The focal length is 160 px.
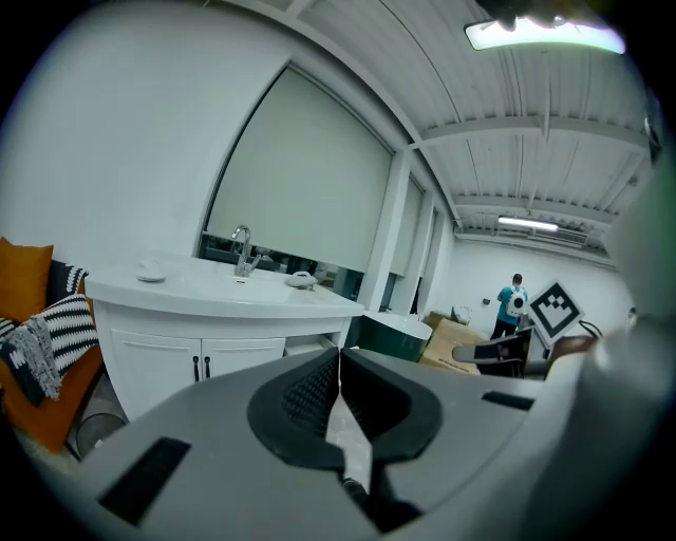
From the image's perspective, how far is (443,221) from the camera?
2983 mm

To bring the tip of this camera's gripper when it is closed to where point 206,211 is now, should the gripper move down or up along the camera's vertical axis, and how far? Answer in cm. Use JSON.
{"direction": "up", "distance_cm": 41.9}

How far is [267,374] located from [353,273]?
2.091m

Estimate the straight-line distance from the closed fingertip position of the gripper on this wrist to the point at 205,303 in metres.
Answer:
0.440

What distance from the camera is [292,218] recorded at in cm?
118.2

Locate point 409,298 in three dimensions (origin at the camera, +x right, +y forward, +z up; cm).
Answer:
(114.9, 242.2, -45.5)

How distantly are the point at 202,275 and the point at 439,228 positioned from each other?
3.795 meters

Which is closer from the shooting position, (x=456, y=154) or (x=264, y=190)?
(x=264, y=190)

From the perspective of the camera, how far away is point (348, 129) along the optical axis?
1.316m

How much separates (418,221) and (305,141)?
220.1 centimetres

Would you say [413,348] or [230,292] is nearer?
[230,292]

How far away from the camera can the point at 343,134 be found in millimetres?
1302

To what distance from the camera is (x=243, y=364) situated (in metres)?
0.480

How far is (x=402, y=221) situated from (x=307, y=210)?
158.2 centimetres

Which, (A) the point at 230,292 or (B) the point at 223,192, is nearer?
(A) the point at 230,292

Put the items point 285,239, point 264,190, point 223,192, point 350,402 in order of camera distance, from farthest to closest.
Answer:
1. point 285,239
2. point 264,190
3. point 223,192
4. point 350,402

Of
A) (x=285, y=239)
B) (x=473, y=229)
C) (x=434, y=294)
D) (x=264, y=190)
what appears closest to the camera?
(x=264, y=190)

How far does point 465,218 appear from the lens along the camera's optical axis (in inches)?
129.17

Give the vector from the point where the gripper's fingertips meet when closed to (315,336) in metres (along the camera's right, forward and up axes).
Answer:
(-0.130, 0.712, -0.306)

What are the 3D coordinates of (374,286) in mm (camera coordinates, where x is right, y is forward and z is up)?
(410, 1756, -187)

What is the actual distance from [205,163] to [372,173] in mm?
1600

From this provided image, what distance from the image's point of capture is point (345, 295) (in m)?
2.141

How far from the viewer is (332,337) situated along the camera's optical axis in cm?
80.4

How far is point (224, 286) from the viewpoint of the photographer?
21.09 inches

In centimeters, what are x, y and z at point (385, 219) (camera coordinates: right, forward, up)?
(55.8, 180.0, 60.6)

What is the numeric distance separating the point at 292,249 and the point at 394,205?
1.291 m

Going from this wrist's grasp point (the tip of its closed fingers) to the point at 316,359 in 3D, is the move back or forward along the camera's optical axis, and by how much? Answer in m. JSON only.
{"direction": "back", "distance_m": 0.021}
